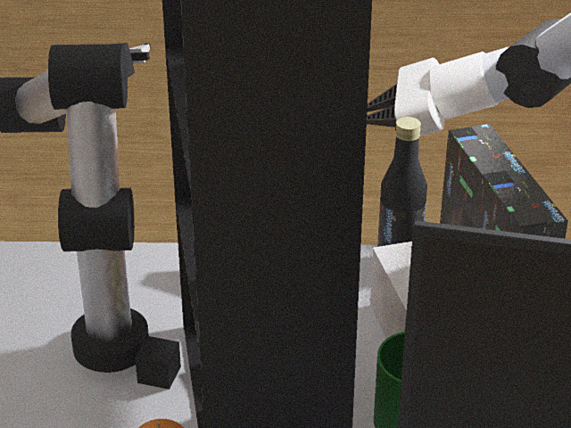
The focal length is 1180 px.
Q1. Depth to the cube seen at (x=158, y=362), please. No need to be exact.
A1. roughly 1.4m

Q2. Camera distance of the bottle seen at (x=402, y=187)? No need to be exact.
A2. roughly 1.5m

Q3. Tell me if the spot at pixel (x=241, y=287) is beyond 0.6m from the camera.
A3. yes

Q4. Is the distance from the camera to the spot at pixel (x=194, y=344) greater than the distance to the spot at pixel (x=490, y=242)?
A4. yes

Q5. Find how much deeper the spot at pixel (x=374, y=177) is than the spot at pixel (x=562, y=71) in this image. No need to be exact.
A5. roughly 1.9m

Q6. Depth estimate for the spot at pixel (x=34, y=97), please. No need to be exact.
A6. roughly 1.4m

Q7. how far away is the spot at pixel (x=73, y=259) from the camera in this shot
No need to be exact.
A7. roughly 1.6m

